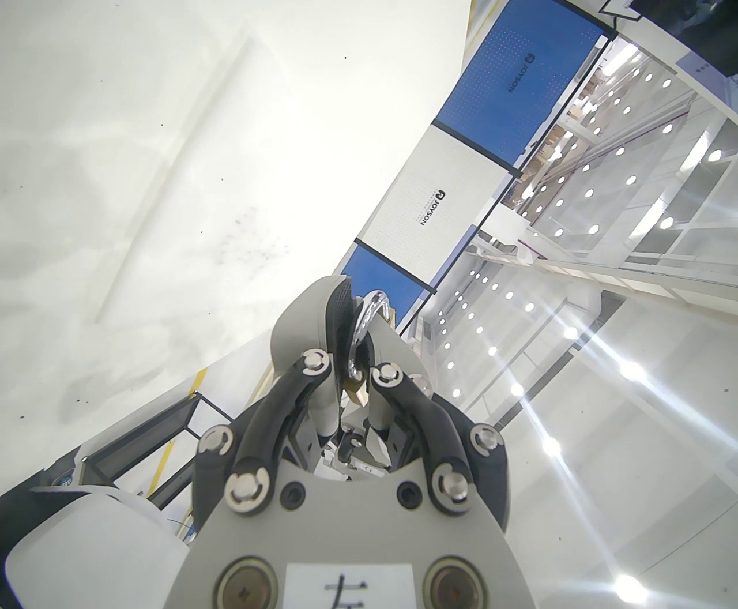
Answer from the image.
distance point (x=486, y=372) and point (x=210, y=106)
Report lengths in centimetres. roughly 1008 cm
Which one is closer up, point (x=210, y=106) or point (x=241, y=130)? The closer one is point (x=210, y=106).
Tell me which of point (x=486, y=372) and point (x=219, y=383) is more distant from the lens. It's point (x=486, y=372).
